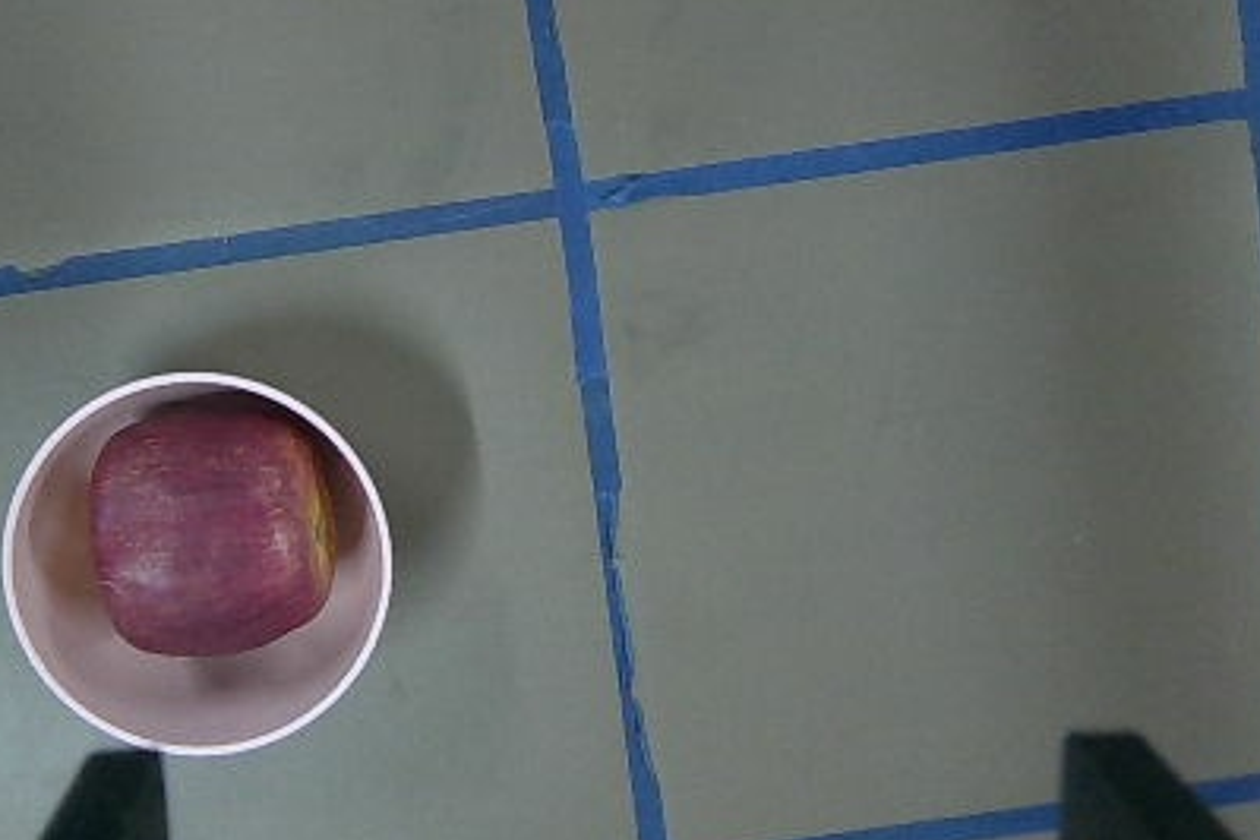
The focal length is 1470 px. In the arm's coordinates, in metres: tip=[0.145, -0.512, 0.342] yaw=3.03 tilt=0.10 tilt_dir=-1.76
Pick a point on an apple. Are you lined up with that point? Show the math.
Apple: at (213, 525)
Where the gripper would land: (534, 411)
Offset right in the image: about -0.102 m
Offset up in the image: about -0.027 m
Image right, in the arm's axes = (cos(yaw), sin(yaw)) = (cos(3.03), sin(3.03)) = (-0.994, 0.111)
Image up, in the arm's axes = (-sin(yaw), cos(yaw)) = (-0.111, -0.994)
Move = offset right * image right + offset up * image up = -0.102 * (-0.994, 0.111) + (-0.027) * (-0.111, -0.994) = (0.104, 0.016) m
Goal = tip + move = (0.145, -0.512) + (0.104, 0.016) = (0.249, -0.496) m
Distance to move = sqrt(0.104^2 + 0.016^2) = 0.105 m
Lined up (within 0.02 m)? 0.105 >= 0.02, so no
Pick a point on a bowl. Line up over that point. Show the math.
Bowl: at (232, 702)
Where the gripper would land: (534, 411)
Offset right in the image: about -0.103 m
Offset up in the image: about -0.092 m
Image right, in the arm's axes = (cos(yaw), sin(yaw)) = (cos(3.03), sin(3.03)) = (-0.994, 0.111)
Image up, in the arm's axes = (-sin(yaw), cos(yaw)) = (-0.111, -0.994)
Move = offset right * image right + offset up * image up = -0.103 * (-0.994, 0.111) + (-0.092) * (-0.111, -0.994) = (0.113, 0.080) m
Goal = tip + move = (0.145, -0.512) + (0.113, 0.080) = (0.258, -0.432) m
Distance to move = sqrt(0.113^2 + 0.080^2) = 0.138 m
Lined up before moving (within 0.02 m)? 0.138 >= 0.02, so no
